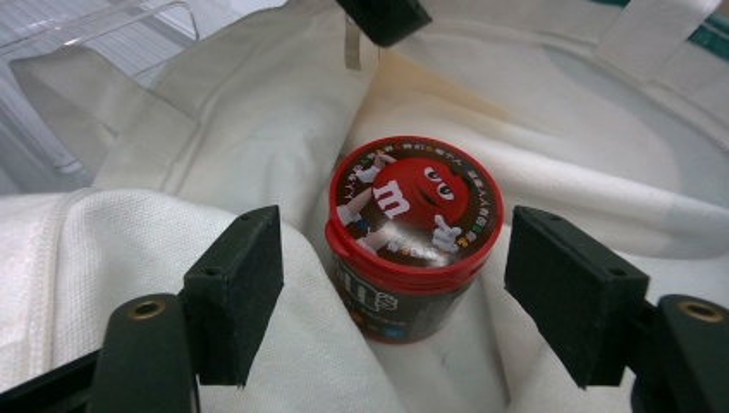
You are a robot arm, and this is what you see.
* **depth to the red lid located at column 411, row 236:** 12.4 centimetres
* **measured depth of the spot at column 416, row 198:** 13.3 centimetres
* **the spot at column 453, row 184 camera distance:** 13.8 centimetres
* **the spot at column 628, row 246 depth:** 21.8 centimetres
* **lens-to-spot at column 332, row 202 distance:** 13.5 centimetres
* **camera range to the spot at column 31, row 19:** 33.4 centimetres
